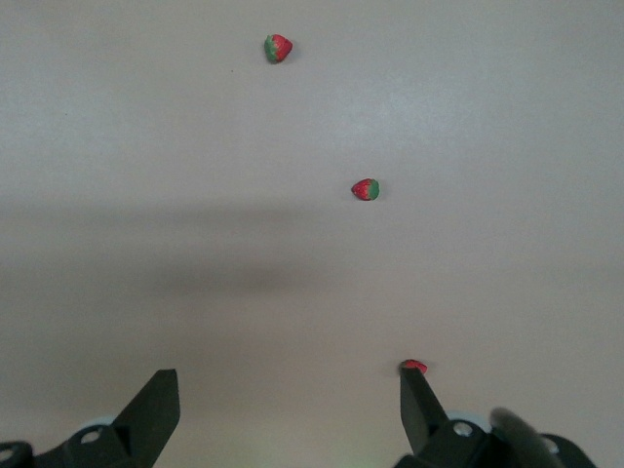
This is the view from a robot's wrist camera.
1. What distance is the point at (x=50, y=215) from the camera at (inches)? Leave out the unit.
22.3
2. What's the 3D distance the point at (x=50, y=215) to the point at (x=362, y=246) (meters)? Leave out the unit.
0.474
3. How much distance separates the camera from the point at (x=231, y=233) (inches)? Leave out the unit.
22.1
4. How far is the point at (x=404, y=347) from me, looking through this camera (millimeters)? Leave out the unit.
591
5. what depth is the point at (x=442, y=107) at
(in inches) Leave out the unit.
20.2
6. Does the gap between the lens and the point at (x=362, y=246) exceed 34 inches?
no
